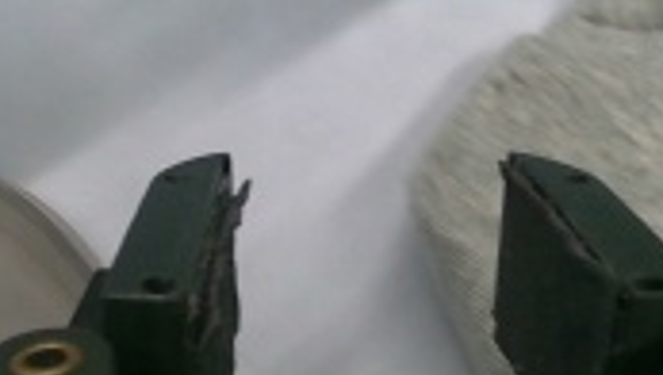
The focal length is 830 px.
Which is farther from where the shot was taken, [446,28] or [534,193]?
[446,28]

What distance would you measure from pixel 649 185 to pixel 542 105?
0.080 feet

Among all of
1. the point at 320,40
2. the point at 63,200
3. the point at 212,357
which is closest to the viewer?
the point at 212,357

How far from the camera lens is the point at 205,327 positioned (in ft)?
0.259

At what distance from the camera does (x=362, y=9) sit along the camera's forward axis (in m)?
0.187

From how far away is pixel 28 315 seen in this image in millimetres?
139

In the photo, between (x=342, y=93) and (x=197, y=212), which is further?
(x=342, y=93)

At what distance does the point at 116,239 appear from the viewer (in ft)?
0.494

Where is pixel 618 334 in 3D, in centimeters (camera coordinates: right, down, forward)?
(2.5, 1.3, 7.4)

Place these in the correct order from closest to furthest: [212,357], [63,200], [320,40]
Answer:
[212,357] → [63,200] → [320,40]

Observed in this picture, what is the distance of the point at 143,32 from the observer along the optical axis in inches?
7.01

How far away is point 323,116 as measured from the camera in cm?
17.0

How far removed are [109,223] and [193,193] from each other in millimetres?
65

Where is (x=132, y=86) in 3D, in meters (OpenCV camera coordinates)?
(-0.041, -0.021, 0.170)

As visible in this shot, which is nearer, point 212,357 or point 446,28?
point 212,357

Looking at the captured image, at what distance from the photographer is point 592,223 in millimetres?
85

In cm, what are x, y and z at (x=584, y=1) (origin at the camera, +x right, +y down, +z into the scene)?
(5.6, -4.1, 18.7)

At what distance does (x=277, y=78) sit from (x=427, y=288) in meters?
0.055

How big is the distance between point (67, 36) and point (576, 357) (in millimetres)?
133

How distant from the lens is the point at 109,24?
179 millimetres

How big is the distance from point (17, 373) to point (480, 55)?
136 mm

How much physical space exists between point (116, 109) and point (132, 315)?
102 millimetres

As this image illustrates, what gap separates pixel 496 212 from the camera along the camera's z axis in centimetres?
15.0
